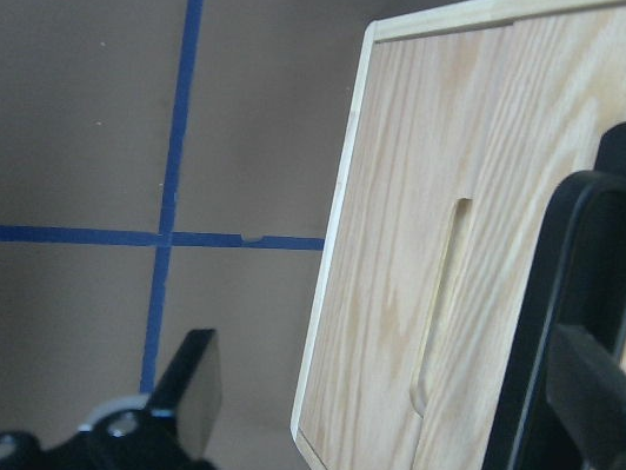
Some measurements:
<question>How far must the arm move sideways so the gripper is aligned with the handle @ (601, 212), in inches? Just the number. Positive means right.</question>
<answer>3.1</answer>
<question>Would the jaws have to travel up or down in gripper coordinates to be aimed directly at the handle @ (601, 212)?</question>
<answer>up</answer>
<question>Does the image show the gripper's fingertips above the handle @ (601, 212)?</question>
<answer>no</answer>
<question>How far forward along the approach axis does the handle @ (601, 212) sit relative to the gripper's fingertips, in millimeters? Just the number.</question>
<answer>45</answer>
